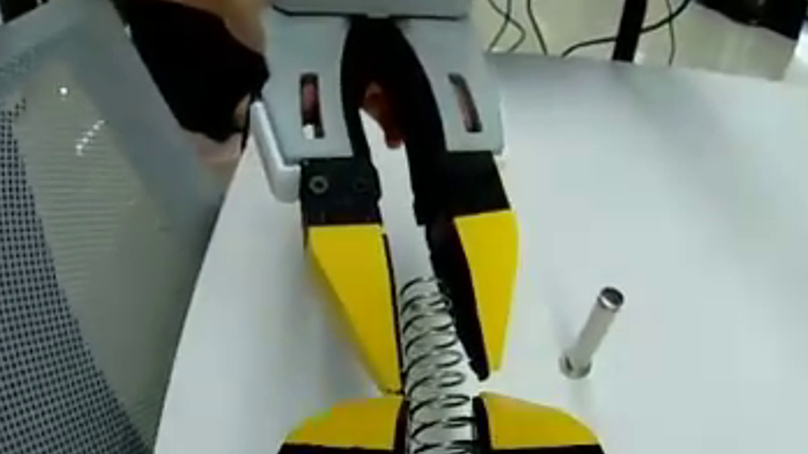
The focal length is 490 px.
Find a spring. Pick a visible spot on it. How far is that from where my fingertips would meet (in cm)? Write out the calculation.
Where the fingertips would meet: pixel (440, 409), depth ≈ 12.5 cm
Spring: pixel (434, 357), depth ≈ 13.0 cm
Forward = object depth − fingertip depth = 13.0 − 12.5 = 0.5 cm
Right of the fingertips ≈ -0.2 cm
Down from the fingertips ≈ -1.4 cm
Total distance = √(forward² + right² + down²) = √(0.5² + (-0.2)² + (-1.4)²) = 1.5 cm
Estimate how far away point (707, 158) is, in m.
0.409
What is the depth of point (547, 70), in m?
0.535
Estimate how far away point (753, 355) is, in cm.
23.6
